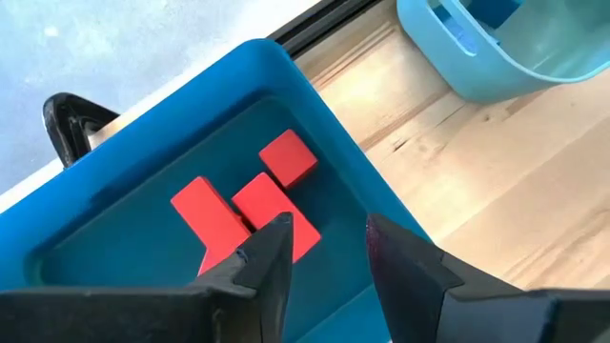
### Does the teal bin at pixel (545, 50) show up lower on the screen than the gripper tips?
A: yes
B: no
B: no

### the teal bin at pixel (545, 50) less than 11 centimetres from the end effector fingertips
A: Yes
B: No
B: No

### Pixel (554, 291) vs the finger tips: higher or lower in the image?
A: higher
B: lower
B: lower

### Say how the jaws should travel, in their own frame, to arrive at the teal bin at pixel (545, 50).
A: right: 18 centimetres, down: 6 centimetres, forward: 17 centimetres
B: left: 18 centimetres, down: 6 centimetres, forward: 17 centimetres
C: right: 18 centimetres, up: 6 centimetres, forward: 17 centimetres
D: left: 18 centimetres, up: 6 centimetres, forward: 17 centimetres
C: right: 18 centimetres, up: 6 centimetres, forward: 17 centimetres

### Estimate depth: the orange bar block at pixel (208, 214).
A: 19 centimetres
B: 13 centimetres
A: 19 centimetres

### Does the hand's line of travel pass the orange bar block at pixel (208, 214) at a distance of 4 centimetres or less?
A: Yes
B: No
B: No

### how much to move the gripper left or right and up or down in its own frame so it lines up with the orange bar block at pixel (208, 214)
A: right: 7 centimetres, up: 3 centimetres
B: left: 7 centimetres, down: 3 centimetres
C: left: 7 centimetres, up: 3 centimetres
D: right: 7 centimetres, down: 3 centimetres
B: left: 7 centimetres, down: 3 centimetres

